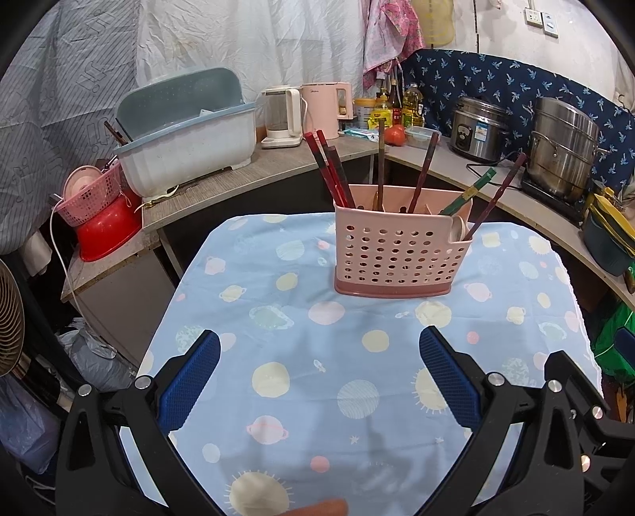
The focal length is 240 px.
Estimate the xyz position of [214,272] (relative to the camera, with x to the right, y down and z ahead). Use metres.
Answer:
(-0.181, 0.026, 0.402)

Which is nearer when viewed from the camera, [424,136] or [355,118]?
[424,136]

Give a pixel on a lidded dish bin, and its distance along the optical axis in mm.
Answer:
(187, 146), 497 mm

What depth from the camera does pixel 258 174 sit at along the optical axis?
1.963 feet

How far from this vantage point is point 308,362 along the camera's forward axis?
275 millimetres

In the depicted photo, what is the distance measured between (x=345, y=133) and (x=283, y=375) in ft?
3.083

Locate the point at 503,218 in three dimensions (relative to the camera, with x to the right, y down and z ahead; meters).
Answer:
(0.544, -0.116, 0.558)

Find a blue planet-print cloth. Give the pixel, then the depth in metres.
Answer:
(302, 317), 0.325 metres

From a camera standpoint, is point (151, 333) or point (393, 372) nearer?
point (393, 372)

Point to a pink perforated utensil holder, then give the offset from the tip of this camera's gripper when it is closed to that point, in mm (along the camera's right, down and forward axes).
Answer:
(398, 248), offset (98, -46, 155)

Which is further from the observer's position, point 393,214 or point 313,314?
point 313,314

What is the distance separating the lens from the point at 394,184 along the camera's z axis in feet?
3.160

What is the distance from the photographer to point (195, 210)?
497 mm

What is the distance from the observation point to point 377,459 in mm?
181

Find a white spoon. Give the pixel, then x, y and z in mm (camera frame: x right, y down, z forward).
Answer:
(458, 229), at (194, -39, 297)

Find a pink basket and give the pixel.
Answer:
[93,199]

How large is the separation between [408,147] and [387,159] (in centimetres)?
11.0

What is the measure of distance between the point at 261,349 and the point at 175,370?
0.238 m

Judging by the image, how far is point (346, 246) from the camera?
302 millimetres

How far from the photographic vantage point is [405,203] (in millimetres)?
310

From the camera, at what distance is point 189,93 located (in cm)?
54.9

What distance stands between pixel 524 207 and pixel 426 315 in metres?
0.546
